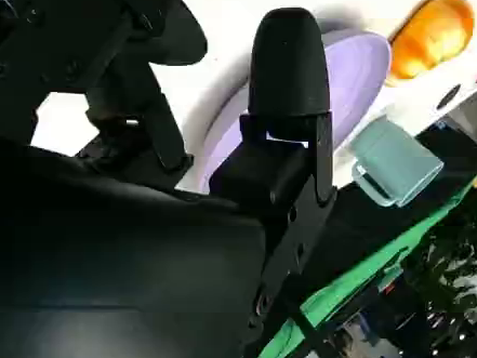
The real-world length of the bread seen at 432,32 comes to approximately 0.097 m.
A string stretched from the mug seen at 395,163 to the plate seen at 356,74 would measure 0.183 m.
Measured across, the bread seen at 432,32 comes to 0.056 m.
